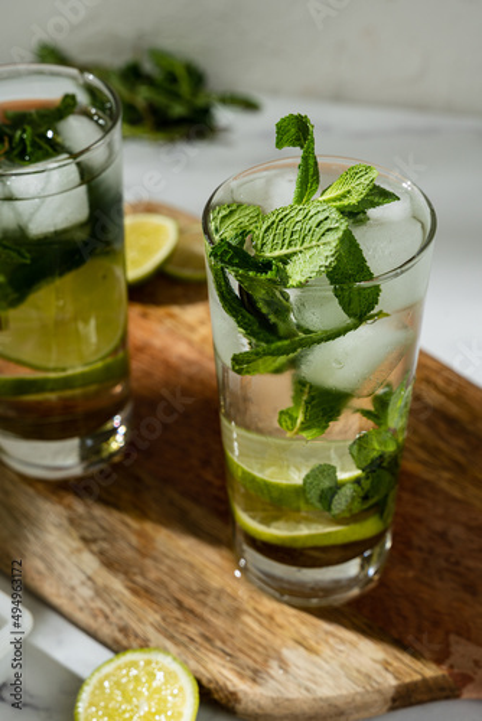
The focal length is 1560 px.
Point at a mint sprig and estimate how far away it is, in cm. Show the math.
Position in the image: (290, 267)
Edges: (308, 120), (339, 501)
Size in pixels = sqrt((339 - 308)**2 + (501 - 120)**2) = 382 px
True size ~ 11.9 cm
Distance from the camera = focal length * true size / size in pixels = 1560 * 11.9 / 382 = 48.6 cm
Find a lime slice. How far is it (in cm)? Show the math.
Position in the image: (303, 528)
Edges: (238, 524), (380, 532)
Size in pixels = sqrt((380 - 238)**2 + (532 - 524)**2) = 142 px
True size ~ 5.0 cm
Distance from the camera = focal length * true size / size in pixels = 1560 * 5.0 / 142 = 54.9 cm
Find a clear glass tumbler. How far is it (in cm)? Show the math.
Position in the image: (321, 395)
Edges: (303, 603), (338, 162)
Size in pixels = sqrt((338 - 303)**2 + (603 - 162)**2) = 442 px
True size ~ 14.7 cm
Distance from the camera = focal length * true size / size in pixels = 1560 * 14.7 / 442 = 51.9 cm
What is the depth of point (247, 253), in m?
0.487
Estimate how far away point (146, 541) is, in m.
0.600
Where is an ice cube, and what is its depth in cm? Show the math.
Position in the image: (358, 358)
Edges: (305, 378), (413, 336)
Size in pixels = sqrt((413 - 305)**2 + (378 - 336)**2) = 116 px
True size ~ 3.7 cm
Distance from the camera = focal length * true size / size in pixels = 1560 * 3.7 / 116 = 49.8 cm
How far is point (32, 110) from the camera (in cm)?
59.4
